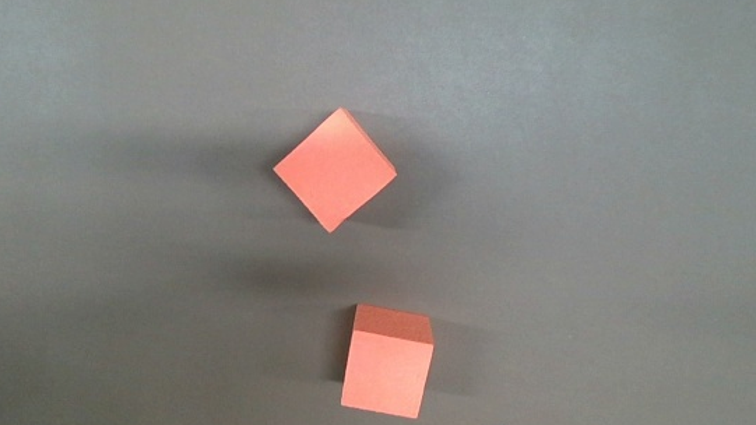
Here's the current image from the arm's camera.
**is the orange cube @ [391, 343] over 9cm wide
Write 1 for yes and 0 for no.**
0

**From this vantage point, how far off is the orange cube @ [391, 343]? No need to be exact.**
approximately 39cm

